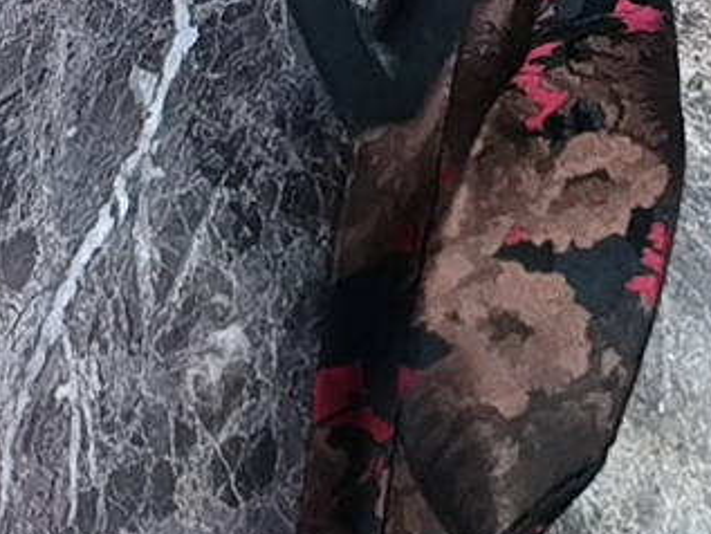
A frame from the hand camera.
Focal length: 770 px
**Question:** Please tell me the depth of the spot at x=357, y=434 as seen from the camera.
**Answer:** It's 164 millimeters away.

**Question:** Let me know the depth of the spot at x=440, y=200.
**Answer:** Close to 172 millimeters.

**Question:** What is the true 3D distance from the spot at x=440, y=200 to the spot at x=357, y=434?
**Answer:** Best guess: 55 millimeters.

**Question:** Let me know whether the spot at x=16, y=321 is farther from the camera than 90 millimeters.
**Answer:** yes

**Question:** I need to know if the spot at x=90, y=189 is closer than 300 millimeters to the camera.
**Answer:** yes

